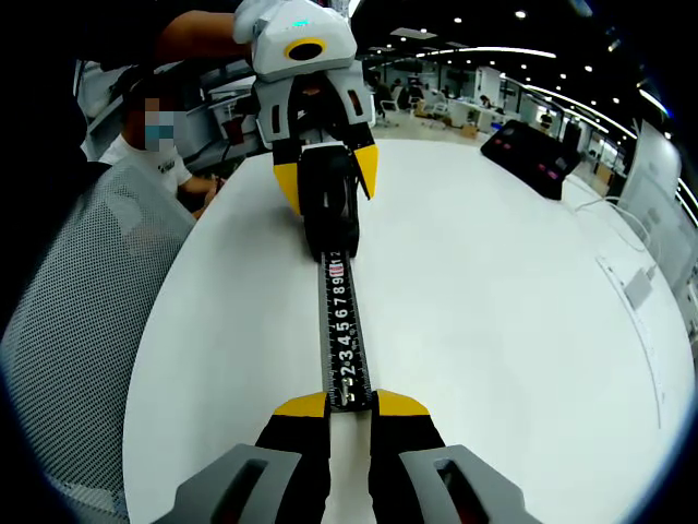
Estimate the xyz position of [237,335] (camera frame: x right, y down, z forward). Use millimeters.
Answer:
(-89, 45, 159)

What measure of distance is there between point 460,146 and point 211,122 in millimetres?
1457

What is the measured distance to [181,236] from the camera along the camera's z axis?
26.7 cm

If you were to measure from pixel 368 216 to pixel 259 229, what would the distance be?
0.127 metres

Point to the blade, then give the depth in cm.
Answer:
[344,333], 14.5 cm

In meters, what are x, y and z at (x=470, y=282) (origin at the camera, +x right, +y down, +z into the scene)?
(0.102, 0.004, 0.181)

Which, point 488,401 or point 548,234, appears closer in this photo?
point 488,401

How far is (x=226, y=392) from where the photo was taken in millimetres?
128

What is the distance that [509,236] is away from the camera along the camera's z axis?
0.713 ft

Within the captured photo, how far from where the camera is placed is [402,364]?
0.140m

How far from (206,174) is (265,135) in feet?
4.010

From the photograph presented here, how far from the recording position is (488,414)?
109 millimetres

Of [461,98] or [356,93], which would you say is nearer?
[356,93]

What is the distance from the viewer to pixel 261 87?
142mm

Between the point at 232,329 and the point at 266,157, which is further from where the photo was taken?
the point at 266,157

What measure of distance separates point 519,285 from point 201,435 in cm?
28.4

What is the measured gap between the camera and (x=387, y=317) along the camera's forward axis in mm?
165

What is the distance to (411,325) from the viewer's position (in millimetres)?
158
